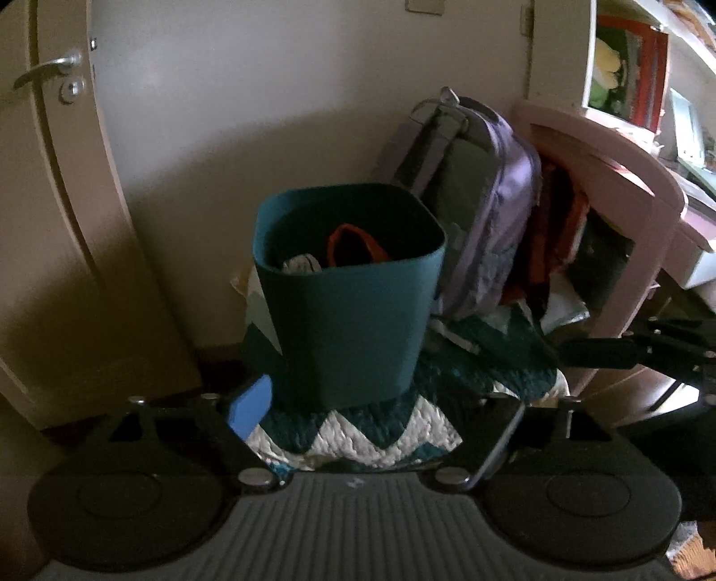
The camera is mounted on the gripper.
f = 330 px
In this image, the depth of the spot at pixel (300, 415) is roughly 50.0 cm.
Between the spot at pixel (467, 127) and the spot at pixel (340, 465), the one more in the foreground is the spot at pixel (467, 127).
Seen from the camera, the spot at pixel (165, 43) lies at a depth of 44.3 cm.
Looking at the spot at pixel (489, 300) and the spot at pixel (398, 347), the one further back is the spot at pixel (489, 300).
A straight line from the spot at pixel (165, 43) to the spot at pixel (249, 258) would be 56.2 cm long.
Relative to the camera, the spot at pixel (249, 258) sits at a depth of 81.7 cm.
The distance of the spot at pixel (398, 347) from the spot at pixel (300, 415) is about 20.1 cm.
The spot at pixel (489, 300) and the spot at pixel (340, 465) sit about 41.7 cm from each other.
